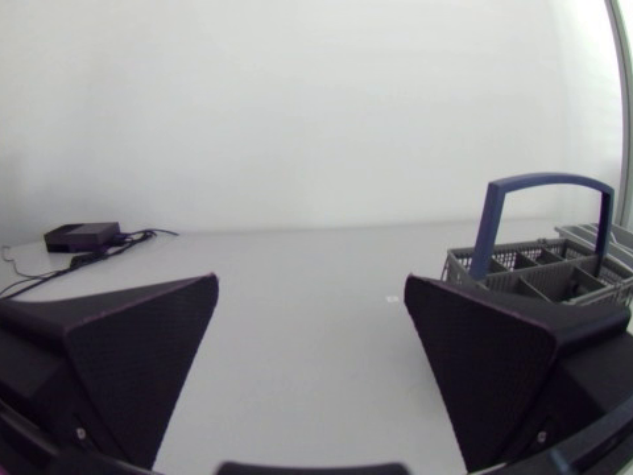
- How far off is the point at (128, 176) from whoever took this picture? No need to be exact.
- About 29 inches
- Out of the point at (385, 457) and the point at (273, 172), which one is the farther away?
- The point at (273, 172)
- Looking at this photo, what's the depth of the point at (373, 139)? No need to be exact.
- About 29 inches
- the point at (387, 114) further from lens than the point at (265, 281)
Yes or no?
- Yes
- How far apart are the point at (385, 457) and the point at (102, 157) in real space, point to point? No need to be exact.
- About 38 inches
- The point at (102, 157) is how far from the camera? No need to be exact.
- About 28 inches
